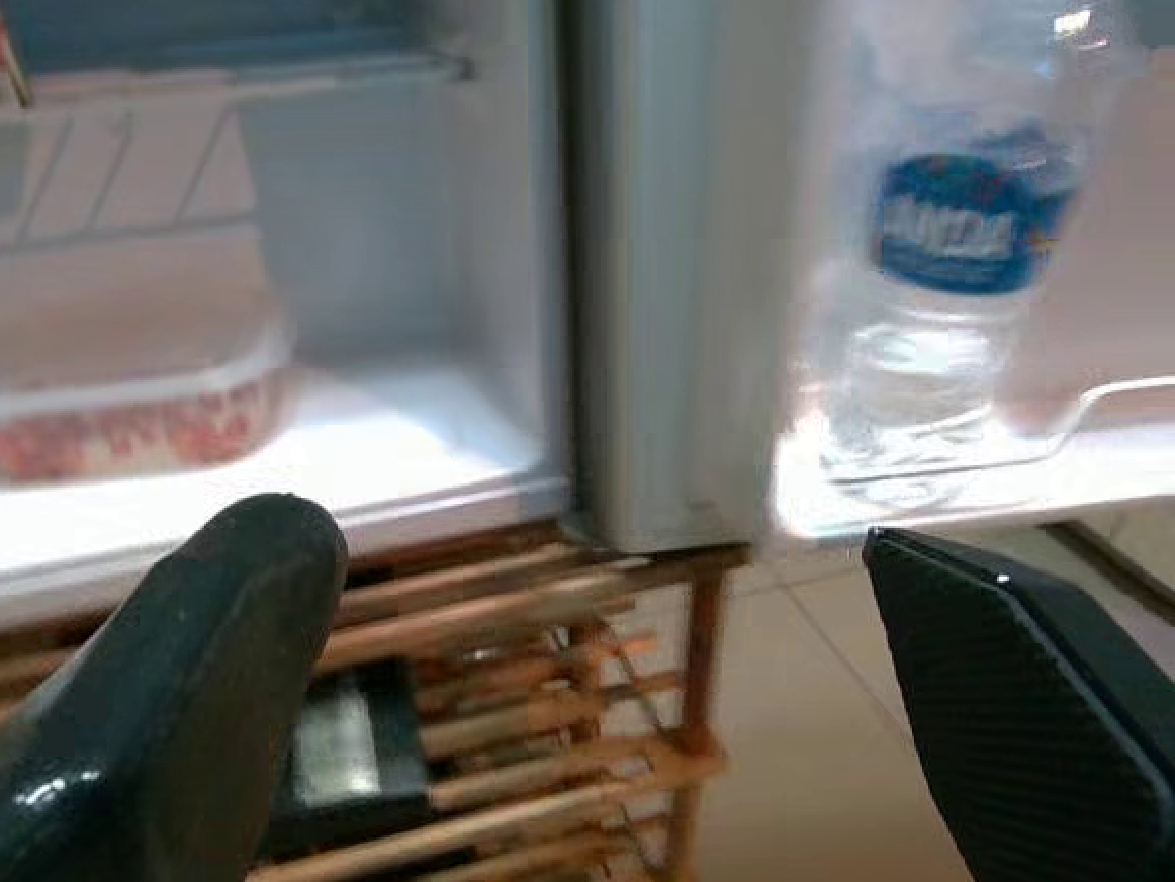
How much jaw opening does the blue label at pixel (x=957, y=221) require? 56mm.
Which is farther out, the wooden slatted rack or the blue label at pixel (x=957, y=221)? The wooden slatted rack.
